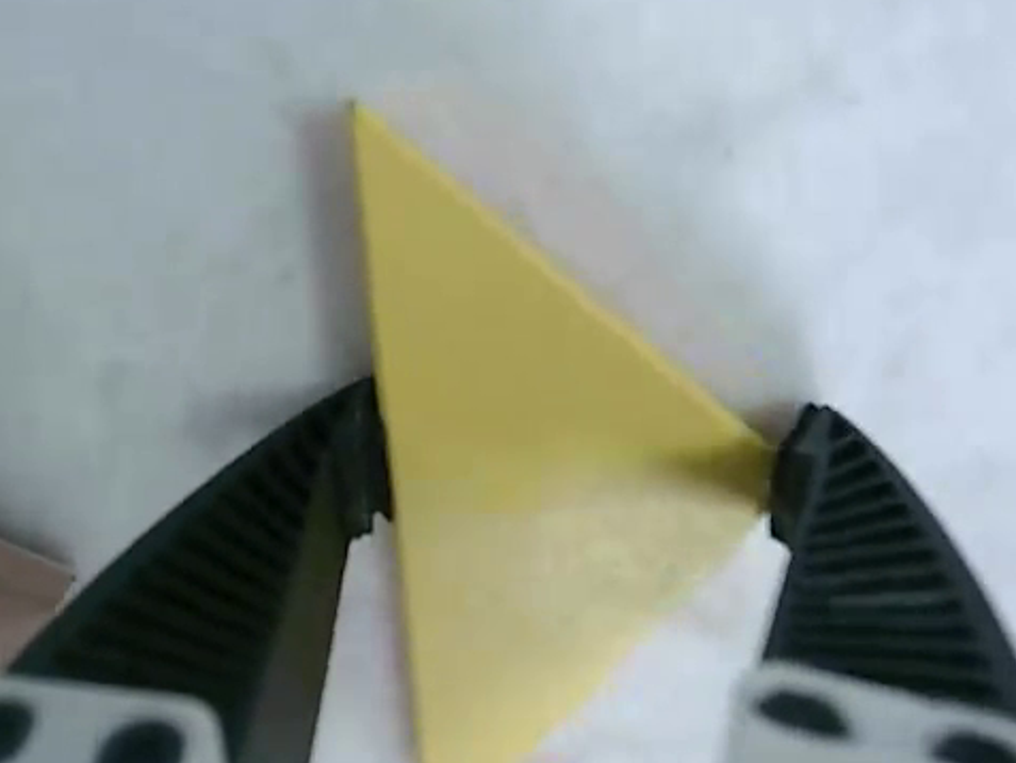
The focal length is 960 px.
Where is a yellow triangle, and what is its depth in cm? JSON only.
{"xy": [574, 482], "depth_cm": 11.6}
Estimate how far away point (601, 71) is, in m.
0.11
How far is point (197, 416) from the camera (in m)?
0.12
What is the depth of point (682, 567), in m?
0.12
